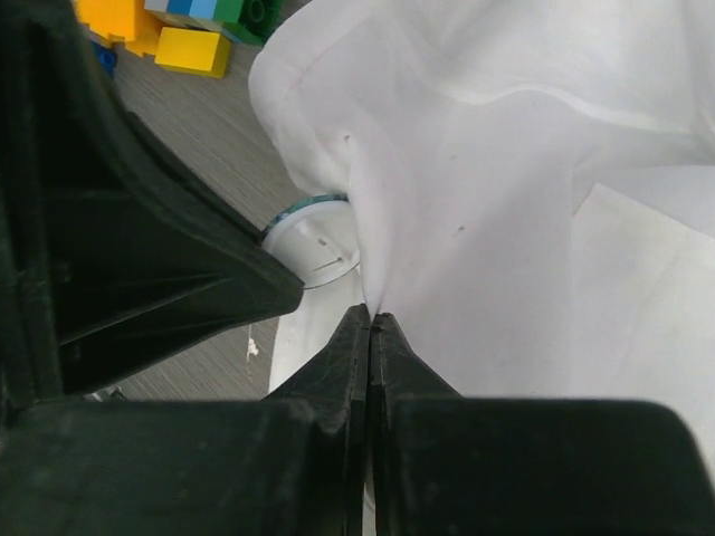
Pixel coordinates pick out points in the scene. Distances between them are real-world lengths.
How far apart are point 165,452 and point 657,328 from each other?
236mm

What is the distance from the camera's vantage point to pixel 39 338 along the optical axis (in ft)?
0.349

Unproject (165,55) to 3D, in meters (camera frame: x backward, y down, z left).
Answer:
(-0.330, -0.143, 0.129)

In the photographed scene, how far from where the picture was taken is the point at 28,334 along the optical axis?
0.105 meters

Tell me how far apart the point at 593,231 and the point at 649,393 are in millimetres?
79

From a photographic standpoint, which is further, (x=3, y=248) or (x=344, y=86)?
(x=344, y=86)

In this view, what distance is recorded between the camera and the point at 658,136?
0.218m

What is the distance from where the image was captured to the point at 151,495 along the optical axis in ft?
0.103

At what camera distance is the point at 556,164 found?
8.97 inches

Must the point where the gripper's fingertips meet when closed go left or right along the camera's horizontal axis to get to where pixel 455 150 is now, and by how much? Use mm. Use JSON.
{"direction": "right", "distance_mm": 43}

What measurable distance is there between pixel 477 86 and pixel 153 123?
0.768ft

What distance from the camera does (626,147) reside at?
223mm

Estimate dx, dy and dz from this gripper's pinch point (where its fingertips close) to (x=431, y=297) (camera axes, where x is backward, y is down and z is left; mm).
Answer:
(-69, -4, -30)

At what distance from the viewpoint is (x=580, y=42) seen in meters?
0.221

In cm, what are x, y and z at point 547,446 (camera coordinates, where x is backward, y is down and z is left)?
(-3.2, 1.2, -1.3)

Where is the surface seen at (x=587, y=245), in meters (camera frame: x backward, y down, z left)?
(-0.225, -0.011, -0.110)

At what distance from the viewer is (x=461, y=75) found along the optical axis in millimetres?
234

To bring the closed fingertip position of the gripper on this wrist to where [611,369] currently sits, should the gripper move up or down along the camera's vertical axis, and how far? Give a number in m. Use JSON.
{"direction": "down", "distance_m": 0.030}

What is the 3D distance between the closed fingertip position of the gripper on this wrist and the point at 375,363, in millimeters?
48

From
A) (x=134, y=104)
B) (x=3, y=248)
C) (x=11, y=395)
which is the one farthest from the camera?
(x=134, y=104)

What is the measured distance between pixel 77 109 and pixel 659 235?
9.00 inches

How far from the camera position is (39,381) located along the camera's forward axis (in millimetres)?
115

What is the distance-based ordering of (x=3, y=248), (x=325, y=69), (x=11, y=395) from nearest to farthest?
(x=3, y=248)
(x=11, y=395)
(x=325, y=69)

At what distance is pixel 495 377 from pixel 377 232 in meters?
0.105

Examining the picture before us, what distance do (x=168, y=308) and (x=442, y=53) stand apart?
0.172 meters

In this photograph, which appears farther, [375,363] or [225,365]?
[225,365]

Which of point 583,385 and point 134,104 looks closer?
point 583,385
